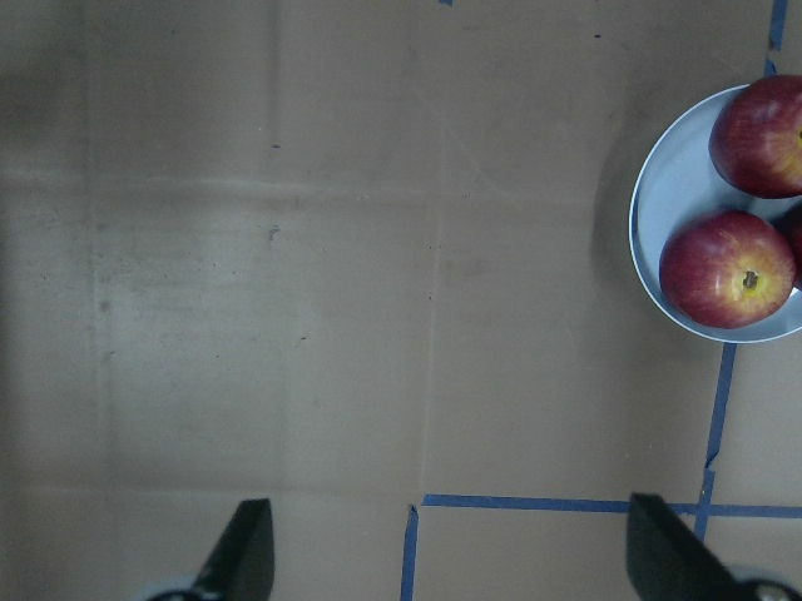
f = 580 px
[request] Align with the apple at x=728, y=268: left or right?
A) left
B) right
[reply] B)
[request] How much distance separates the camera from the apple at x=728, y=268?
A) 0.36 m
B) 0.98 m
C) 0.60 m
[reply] A)
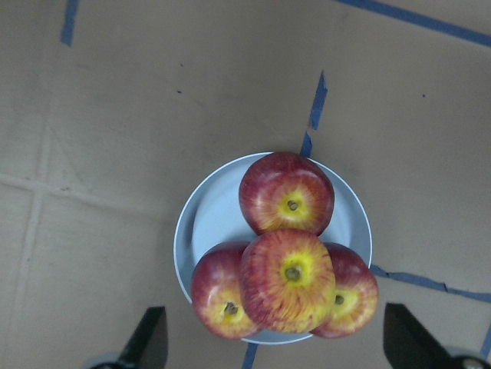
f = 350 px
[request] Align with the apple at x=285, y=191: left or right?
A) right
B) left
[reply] A)
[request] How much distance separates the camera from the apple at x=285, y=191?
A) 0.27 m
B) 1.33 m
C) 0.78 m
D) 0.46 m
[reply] A)
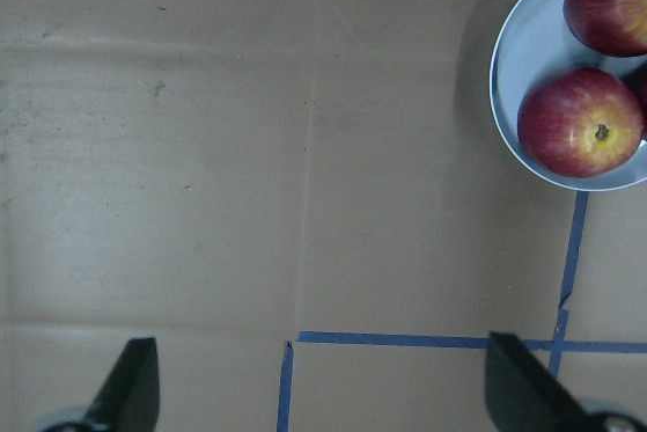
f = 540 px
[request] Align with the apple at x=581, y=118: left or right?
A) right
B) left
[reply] A)
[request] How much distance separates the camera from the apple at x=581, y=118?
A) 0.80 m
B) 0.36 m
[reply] B)
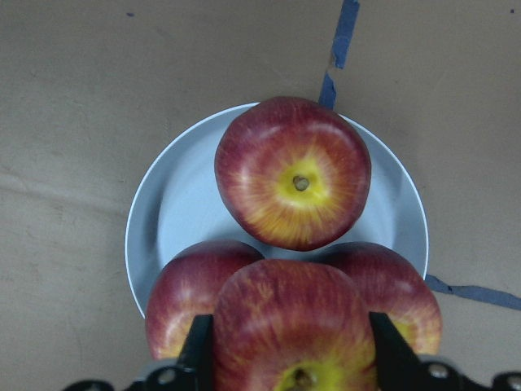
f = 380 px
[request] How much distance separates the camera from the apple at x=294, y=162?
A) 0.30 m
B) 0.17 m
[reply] B)
